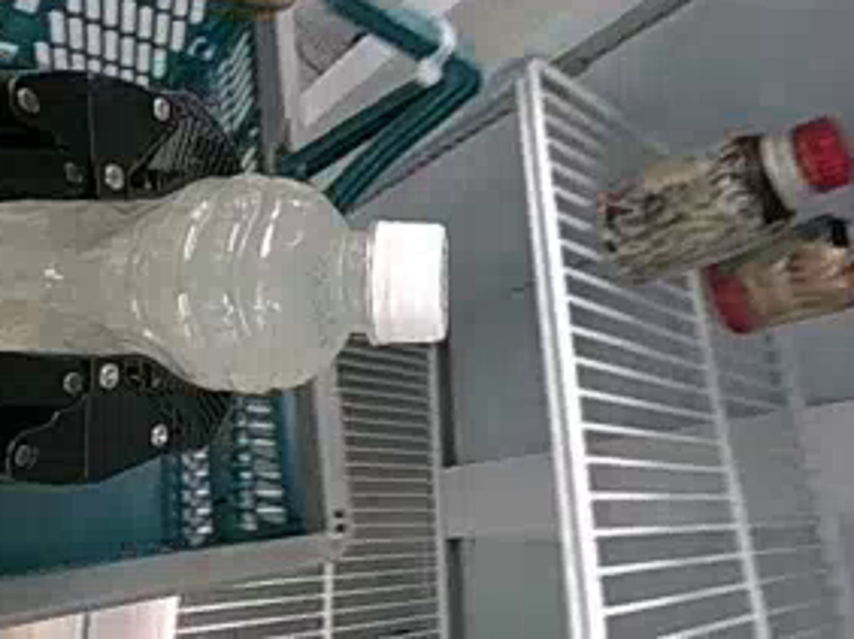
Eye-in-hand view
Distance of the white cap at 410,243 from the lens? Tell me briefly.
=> Close to 15.5 centimeters.
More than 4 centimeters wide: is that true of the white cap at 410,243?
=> No
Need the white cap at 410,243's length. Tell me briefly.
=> It's 2.7 centimeters long.
